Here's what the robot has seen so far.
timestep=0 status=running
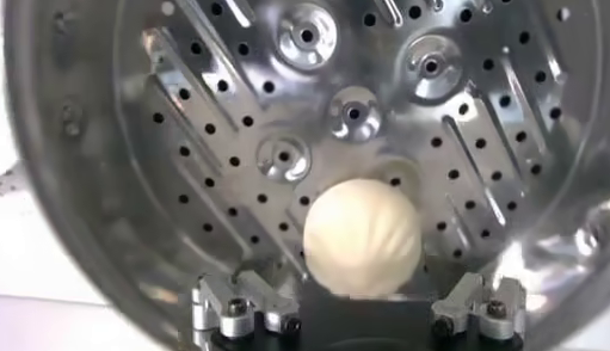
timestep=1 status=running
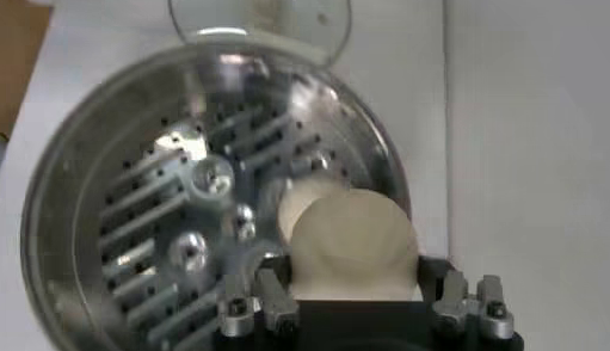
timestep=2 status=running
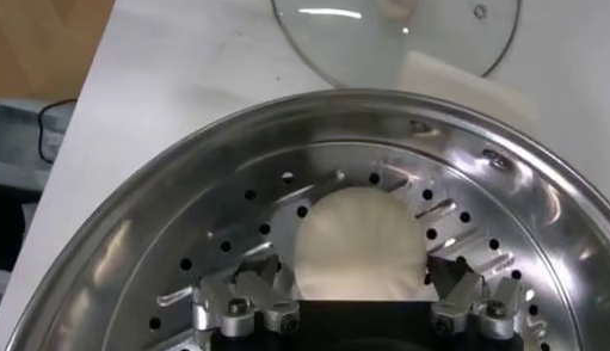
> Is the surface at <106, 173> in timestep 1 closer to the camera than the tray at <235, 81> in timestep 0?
no
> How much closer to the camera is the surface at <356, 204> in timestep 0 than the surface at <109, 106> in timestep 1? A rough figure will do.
0.12 meters
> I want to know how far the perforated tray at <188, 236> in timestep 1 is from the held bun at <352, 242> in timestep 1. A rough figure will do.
~0.21 meters
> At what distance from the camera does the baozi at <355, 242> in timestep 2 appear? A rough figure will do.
~0.23 meters
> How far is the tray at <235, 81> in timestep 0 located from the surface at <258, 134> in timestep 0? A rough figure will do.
~0.03 meters
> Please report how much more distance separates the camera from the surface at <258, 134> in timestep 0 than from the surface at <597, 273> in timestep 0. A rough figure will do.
~0.06 meters
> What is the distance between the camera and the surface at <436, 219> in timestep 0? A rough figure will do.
~0.26 meters
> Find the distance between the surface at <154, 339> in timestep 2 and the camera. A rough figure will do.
~0.23 meters
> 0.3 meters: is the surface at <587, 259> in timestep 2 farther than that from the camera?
no
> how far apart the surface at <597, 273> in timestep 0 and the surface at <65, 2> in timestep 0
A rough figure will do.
~0.28 meters
